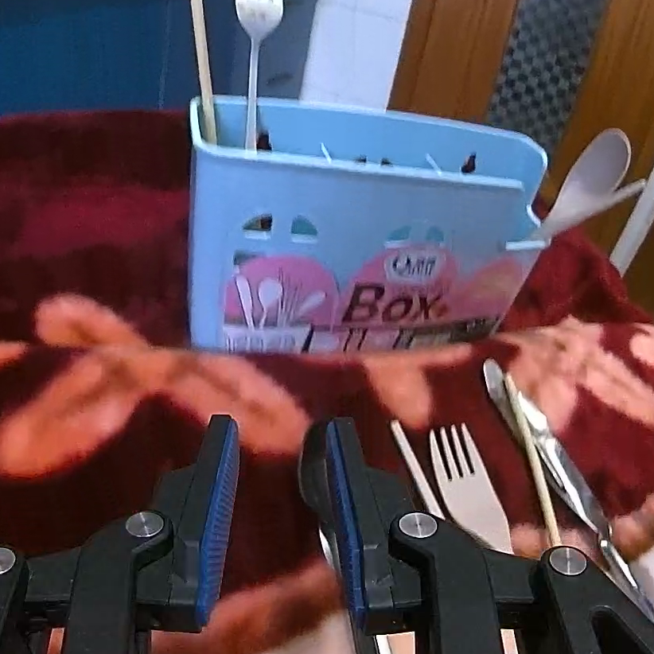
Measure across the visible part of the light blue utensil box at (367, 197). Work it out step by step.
True size ≈ 12.3 cm
Endpoints: (367, 349), (368, 110)
Apparent size = √((368 − 367)² + (349 − 110)²) = 239 px
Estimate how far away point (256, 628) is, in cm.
14.1
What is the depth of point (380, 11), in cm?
128.2
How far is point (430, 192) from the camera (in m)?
0.193
